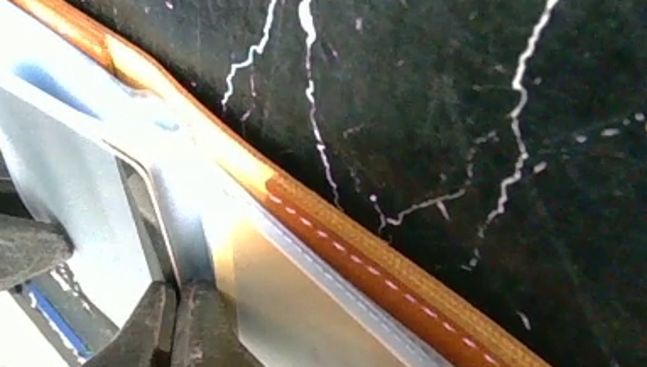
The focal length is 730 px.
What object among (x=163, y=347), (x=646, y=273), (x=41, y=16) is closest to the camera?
(x=646, y=273)

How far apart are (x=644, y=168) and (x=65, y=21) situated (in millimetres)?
100

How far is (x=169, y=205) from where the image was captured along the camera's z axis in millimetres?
123

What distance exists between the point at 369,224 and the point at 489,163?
1.02 inches

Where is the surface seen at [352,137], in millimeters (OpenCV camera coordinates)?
(3, -6, 96)

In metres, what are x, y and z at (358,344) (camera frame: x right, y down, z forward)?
(0.005, 0.023, 0.107)

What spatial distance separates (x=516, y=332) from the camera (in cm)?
9.4

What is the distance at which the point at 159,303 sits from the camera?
0.398 ft

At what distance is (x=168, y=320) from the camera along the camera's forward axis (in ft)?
0.375

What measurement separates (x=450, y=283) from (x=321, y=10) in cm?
3.9

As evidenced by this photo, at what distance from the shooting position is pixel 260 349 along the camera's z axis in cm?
13.5

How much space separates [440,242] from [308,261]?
20 mm

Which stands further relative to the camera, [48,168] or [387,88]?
[48,168]

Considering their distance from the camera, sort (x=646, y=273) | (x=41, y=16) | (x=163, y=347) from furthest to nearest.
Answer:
(x=41, y=16), (x=163, y=347), (x=646, y=273)

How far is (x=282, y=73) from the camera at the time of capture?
0.323 feet

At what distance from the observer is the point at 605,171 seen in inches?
2.84

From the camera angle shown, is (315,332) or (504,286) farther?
(315,332)

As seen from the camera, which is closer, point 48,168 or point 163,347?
point 163,347

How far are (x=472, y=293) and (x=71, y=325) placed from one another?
0.273 m

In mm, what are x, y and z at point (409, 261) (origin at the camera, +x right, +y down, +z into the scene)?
(11, 10, 100)

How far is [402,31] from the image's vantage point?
0.262 ft

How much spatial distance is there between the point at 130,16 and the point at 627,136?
0.081 m

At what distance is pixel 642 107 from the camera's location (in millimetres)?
66
